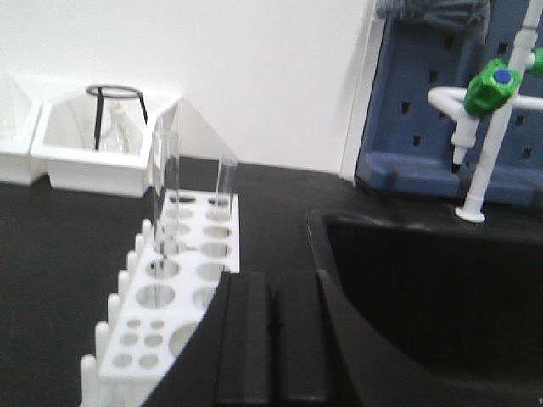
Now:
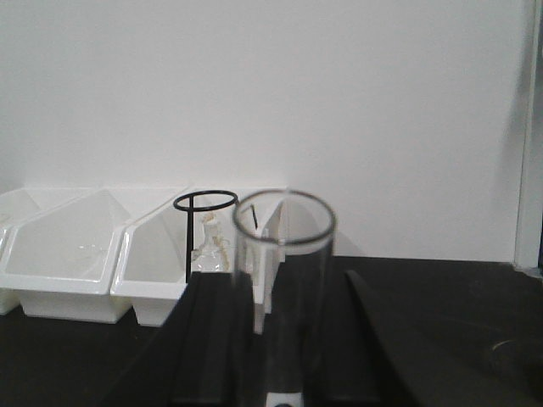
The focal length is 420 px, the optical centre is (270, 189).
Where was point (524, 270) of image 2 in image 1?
[345, 177]
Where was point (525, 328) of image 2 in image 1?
[333, 204]
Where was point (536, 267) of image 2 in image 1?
[352, 176]
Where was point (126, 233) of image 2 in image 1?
[45, 106]
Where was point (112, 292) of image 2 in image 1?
[32, 153]
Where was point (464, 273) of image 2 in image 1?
[305, 175]
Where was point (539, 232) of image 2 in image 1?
[357, 152]
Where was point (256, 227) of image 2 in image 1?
[155, 121]
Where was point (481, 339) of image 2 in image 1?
[305, 207]
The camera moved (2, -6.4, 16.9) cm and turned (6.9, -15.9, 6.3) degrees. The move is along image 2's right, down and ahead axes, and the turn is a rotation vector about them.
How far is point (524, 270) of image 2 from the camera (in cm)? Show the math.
Match in image 1: (345, 177)
Lens distortion: small
Without the rotation = (345, 177) rotated by (-6.9, 15.9, -6.3) degrees = (476, 213)
Disparity in y = 213 − 270 = -57 px
Pixels from centre = 213 − 189 = 24 px
Depth = (focal length × move down − pixels from centre × move ahead) / disparity = (420 × (-6.4) − 24 × 16.9) / (-57) = (-2688 − 405.6) / (-57) = -3093.6 / (-57) = 54.3 cm
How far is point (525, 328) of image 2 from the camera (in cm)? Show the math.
Match in image 1: (333, 204)
Lens distortion: small
Without the rotation = (333, 204) rotated by (-6.9, 15.9, -6.3) degrees = (467, 244)
Disparity in y = 244 − 328 = -84 px
Pixels from centre = 244 − 189 = 55 px
Depth = (focal length × move down − pixels from centre × move ahead) / disparity = (420 × (-6.4) − 55 × 16.9) / (-84) = (-2688 − 929.5) / (-84) = -3617.5 / (-84) = 43.1 cm
